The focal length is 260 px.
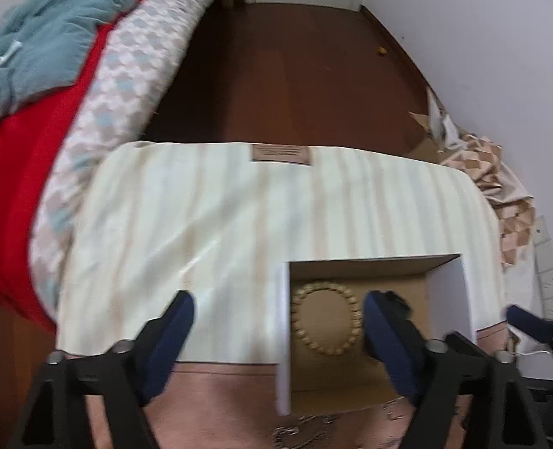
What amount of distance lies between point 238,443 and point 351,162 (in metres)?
0.351

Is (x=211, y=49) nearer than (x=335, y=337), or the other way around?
(x=335, y=337)

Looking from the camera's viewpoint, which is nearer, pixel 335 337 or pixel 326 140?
pixel 335 337

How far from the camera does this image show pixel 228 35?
122.5 centimetres

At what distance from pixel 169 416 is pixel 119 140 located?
38.1 cm

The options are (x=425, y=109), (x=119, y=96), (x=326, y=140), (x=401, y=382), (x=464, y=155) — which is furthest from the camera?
(x=425, y=109)

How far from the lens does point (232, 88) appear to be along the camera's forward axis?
39.98 inches

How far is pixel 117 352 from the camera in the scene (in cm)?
6.7

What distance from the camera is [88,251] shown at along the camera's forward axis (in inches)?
9.84

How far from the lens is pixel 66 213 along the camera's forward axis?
25.5 centimetres

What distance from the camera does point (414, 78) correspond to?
1.133 meters

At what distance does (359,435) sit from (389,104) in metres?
1.247

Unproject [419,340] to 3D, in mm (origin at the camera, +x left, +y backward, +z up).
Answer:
(-53, -79, -43)

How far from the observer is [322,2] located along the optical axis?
1508mm

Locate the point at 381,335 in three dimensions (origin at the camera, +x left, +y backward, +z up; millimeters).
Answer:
(-44, -96, -47)

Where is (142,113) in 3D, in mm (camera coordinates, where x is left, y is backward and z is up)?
(234, -383, 193)

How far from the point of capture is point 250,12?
140.1cm

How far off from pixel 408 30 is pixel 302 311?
1.660 meters

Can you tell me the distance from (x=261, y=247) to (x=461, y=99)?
115.1 centimetres

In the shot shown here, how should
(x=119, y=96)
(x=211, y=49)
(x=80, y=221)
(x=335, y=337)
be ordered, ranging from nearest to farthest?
1. (x=335, y=337)
2. (x=80, y=221)
3. (x=119, y=96)
4. (x=211, y=49)

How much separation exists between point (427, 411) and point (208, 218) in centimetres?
26.0

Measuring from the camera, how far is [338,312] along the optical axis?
247 mm

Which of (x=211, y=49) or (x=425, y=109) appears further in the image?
(x=211, y=49)
